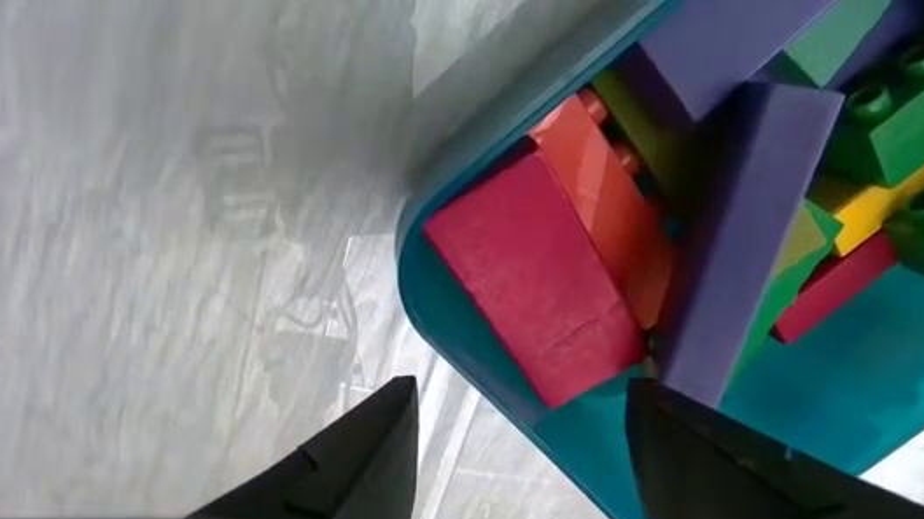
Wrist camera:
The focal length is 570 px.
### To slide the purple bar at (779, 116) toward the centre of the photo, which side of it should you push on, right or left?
right

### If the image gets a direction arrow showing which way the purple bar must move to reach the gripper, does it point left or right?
left

